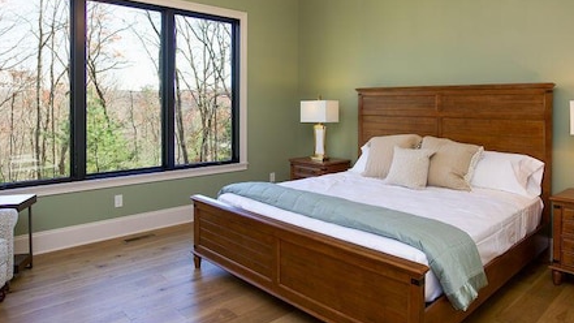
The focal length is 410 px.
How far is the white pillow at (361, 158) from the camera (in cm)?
415.4
